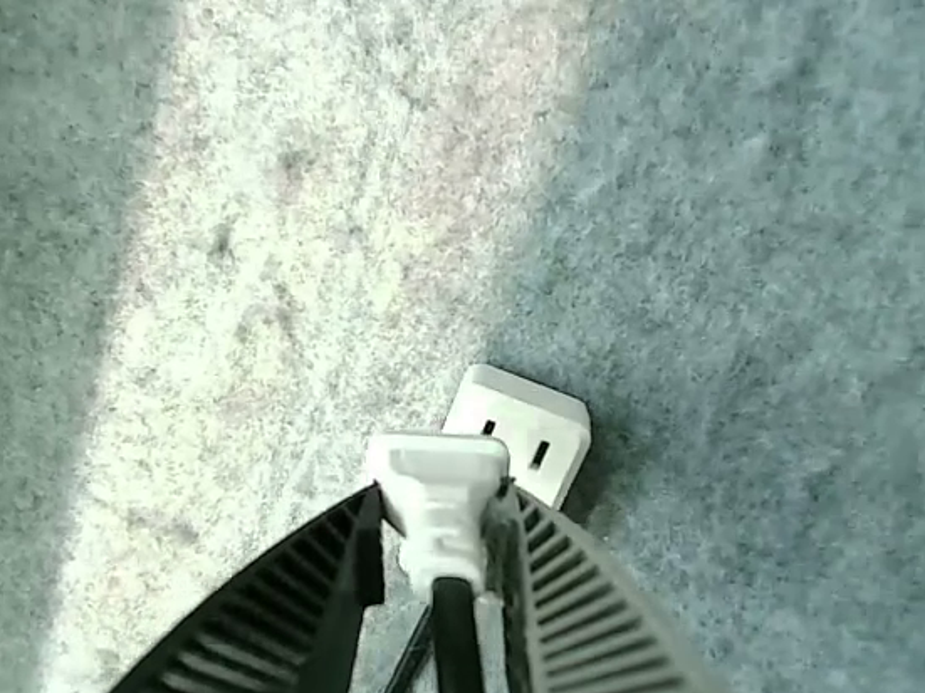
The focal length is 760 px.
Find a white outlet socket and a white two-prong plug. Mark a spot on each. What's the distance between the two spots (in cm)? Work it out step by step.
White outlet socket: at (519, 437), depth ≈ 15.8 cm
White two-prong plug: at (438, 487), depth ≈ 12.7 cm
Difference in the image plane ≈ 1.8 cm
Depth difference = 15.8 - 12.7 = 3.1 cm
Total distance = √(difference in the image plane² + depth difference²) = √(1.8² + 3.1²) = 3.6 cm
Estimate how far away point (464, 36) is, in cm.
16.1
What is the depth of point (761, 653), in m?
0.18
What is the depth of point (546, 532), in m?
0.12
